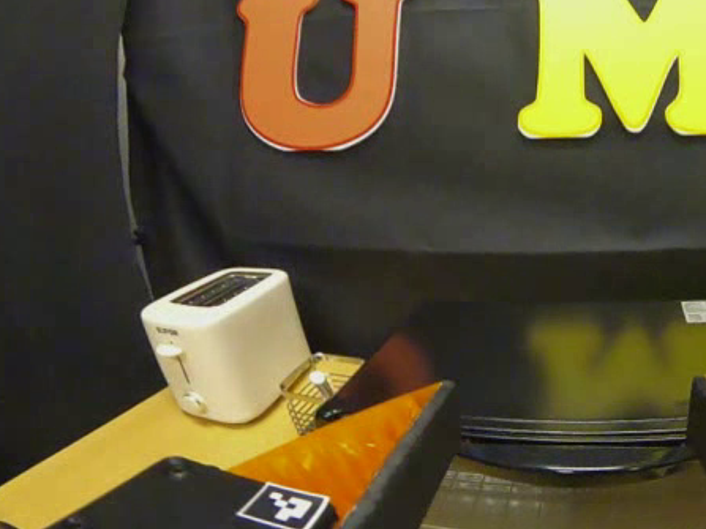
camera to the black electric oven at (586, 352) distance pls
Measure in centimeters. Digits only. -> 29.7
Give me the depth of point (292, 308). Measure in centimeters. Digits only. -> 66.6
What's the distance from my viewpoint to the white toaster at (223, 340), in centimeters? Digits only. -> 52.0
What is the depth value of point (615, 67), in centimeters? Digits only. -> 50.1
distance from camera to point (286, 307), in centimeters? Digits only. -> 65.1
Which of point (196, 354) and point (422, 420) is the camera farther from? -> point (196, 354)
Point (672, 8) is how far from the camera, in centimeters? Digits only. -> 45.1
